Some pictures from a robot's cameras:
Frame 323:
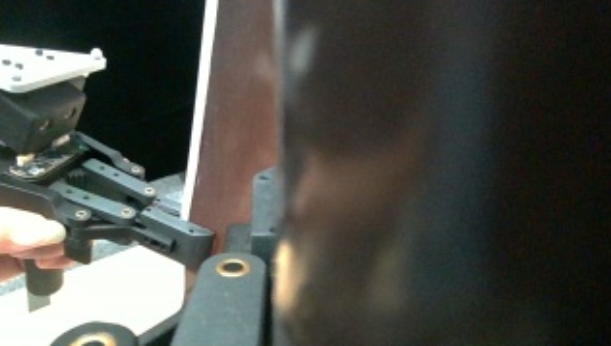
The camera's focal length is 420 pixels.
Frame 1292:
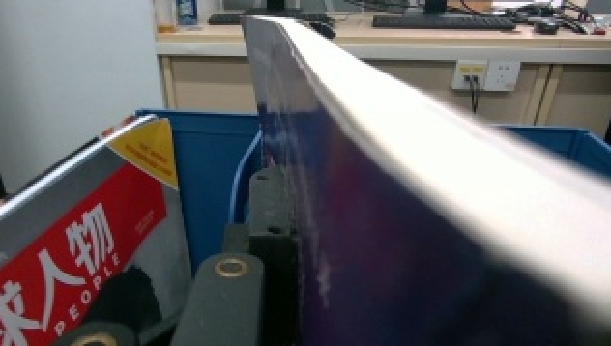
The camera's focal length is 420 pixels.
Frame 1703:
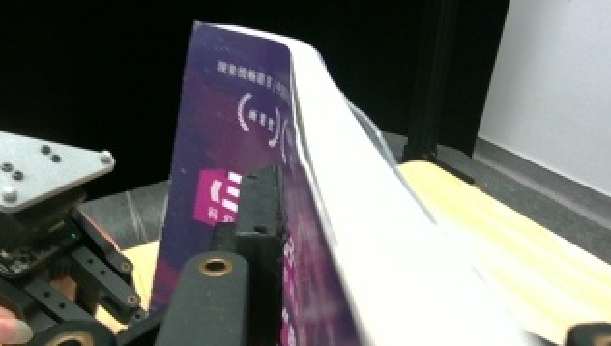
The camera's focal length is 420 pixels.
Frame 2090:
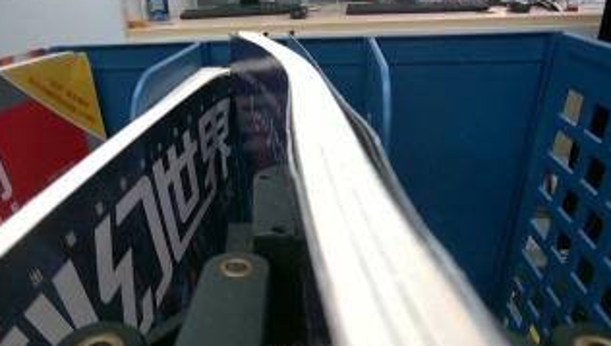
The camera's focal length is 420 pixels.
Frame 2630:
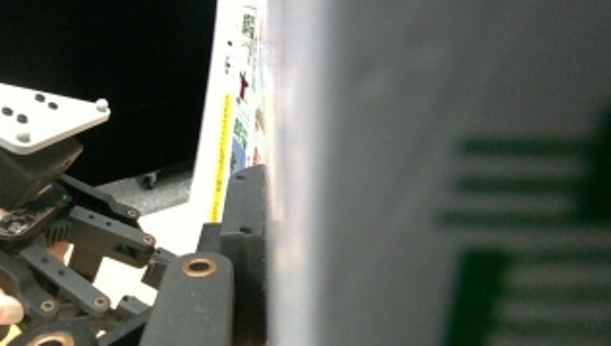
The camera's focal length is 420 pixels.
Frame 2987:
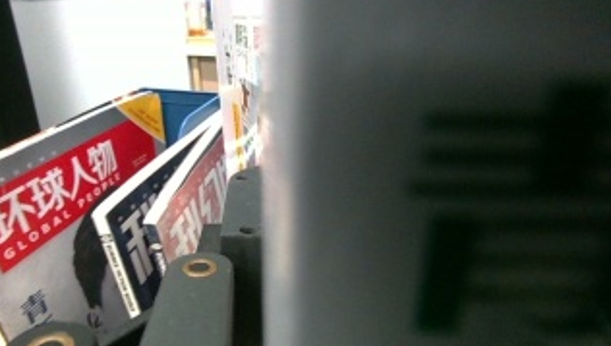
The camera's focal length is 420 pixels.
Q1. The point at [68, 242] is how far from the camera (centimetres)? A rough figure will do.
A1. 28 cm.

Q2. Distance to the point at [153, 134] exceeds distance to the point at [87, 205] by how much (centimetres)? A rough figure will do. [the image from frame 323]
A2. Close to 113 cm.

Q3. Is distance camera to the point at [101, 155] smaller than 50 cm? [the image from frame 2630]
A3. No.

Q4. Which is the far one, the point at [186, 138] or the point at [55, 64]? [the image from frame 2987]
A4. The more distant is the point at [55, 64].

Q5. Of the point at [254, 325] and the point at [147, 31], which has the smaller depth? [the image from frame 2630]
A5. The point at [254, 325], I think.

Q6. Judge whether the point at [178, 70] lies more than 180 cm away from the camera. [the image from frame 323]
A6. No.

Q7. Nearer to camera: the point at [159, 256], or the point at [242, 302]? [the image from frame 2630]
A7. The point at [242, 302] sits closer.

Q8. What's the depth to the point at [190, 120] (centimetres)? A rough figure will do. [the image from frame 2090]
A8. It's 16 cm away.

